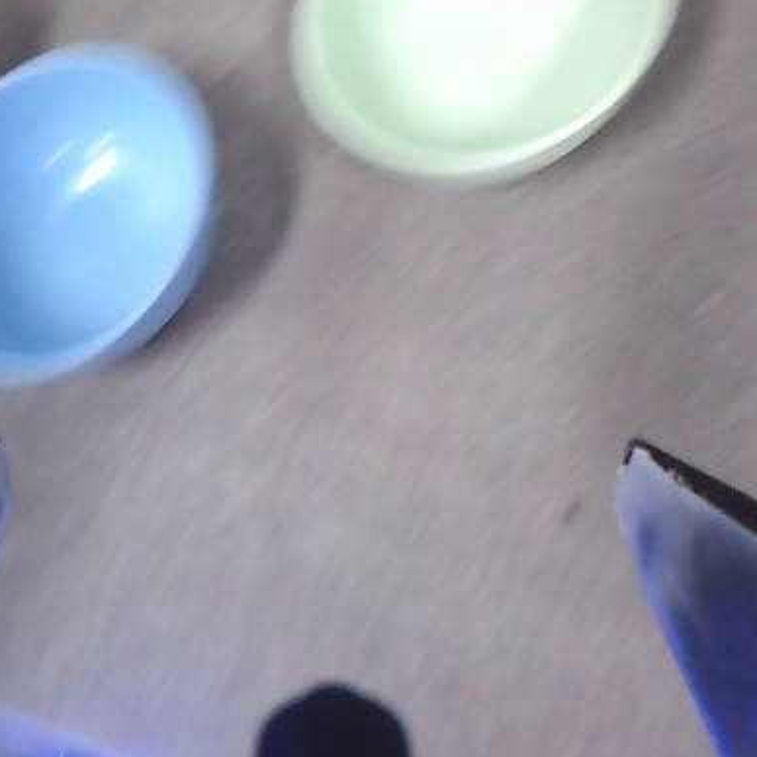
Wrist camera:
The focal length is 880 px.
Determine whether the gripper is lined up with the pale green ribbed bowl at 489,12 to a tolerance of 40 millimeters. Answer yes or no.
No.
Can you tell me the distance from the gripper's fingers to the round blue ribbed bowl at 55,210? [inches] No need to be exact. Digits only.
13
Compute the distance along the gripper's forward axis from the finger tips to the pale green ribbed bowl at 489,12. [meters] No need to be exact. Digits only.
0.29
